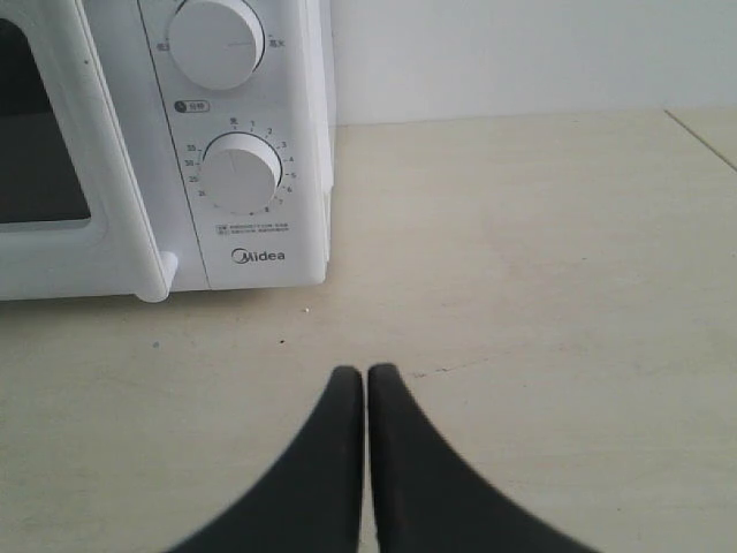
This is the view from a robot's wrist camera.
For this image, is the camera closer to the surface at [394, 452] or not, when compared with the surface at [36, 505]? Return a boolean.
true
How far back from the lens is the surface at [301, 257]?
roughly 37.8 centimetres
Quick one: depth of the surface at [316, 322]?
roughly 39.6 centimetres
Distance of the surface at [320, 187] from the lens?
roughly 35.7 centimetres
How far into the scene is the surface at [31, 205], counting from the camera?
roughly 36.4 centimetres
